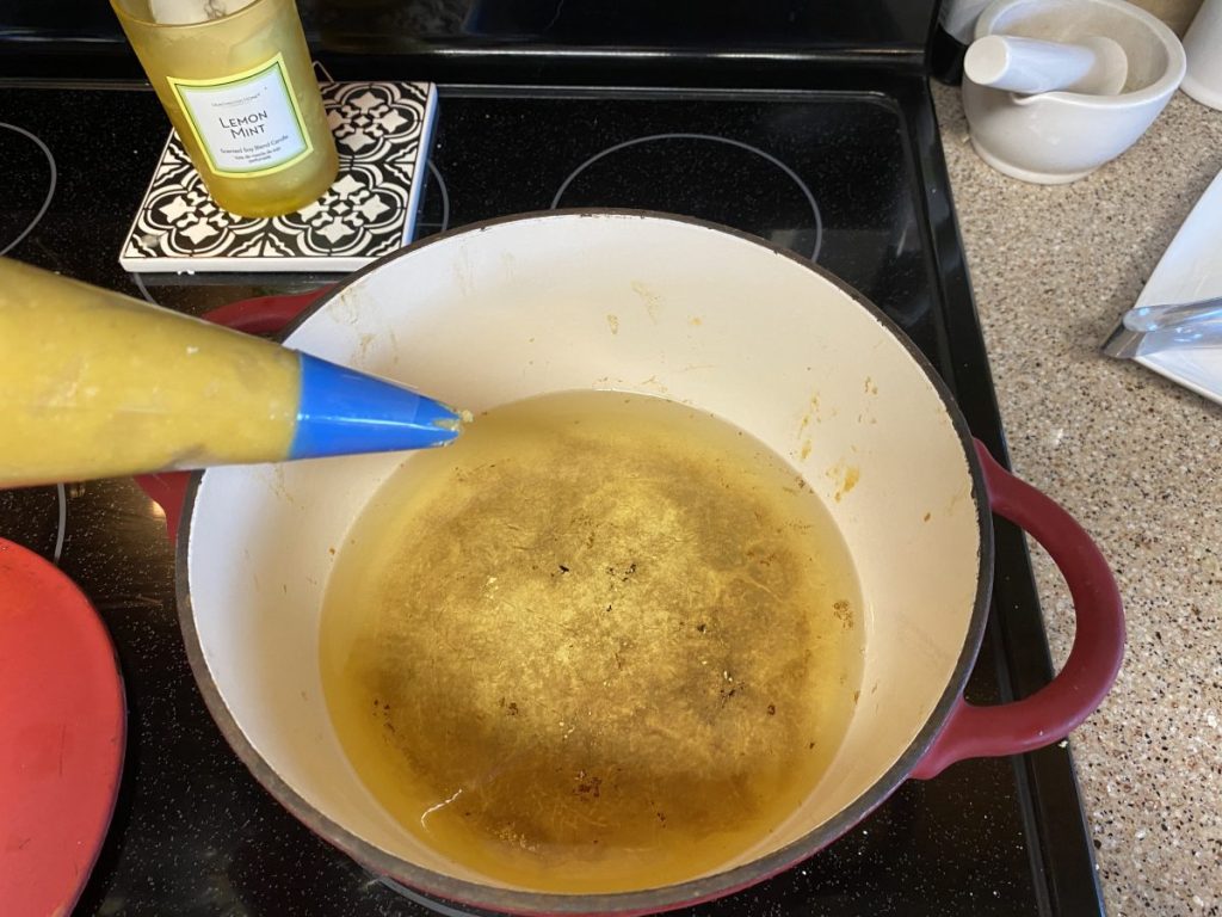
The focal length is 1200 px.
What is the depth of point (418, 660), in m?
0.53
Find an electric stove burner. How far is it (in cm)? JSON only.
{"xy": [710, 185], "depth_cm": 63.4}
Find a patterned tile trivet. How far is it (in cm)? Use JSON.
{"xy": [307, 232], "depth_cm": 60.4}
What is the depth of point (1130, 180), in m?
0.61
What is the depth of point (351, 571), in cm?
55.6
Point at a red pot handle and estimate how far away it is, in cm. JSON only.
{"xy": [1084, 653], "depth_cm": 40.7}
